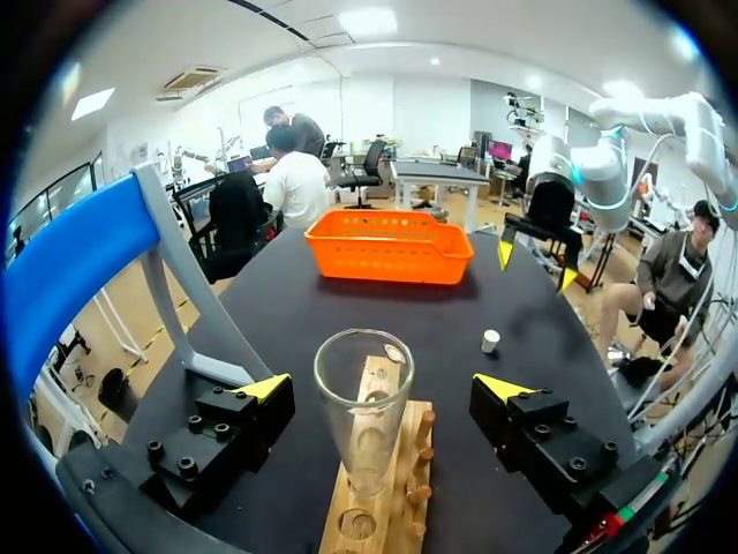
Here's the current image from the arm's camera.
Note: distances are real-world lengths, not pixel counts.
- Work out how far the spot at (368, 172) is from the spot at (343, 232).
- Roughly 2.54m.
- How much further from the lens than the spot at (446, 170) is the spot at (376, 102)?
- Just about 2.06m.
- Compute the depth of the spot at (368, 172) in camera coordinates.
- The spot at (368, 172) sits about 2.73m away.
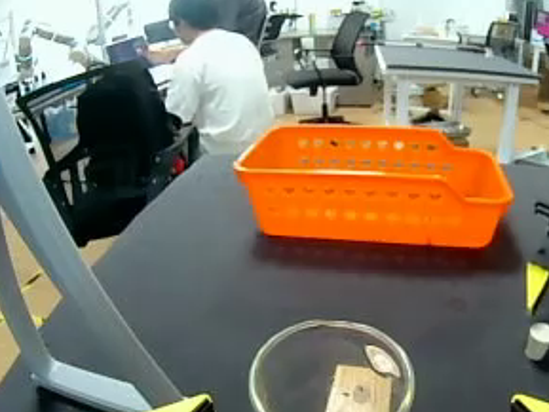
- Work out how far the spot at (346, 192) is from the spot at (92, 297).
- Roughly 0.27m.
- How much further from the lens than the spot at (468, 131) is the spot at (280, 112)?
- Just about 1.59m.
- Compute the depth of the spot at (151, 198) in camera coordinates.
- The spot at (151, 198) sits about 1.20m away.
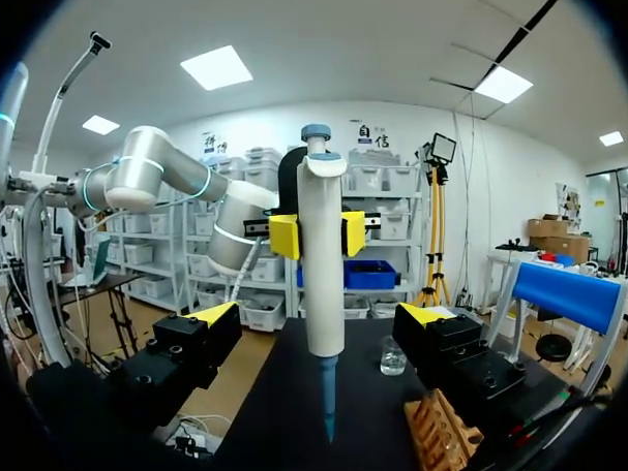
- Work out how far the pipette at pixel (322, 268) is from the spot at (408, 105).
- Roughly 2.90m.
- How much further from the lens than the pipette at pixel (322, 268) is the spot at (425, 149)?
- Just about 1.58m.
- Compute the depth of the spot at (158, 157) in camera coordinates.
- The spot at (158, 157) sits about 0.37m away.
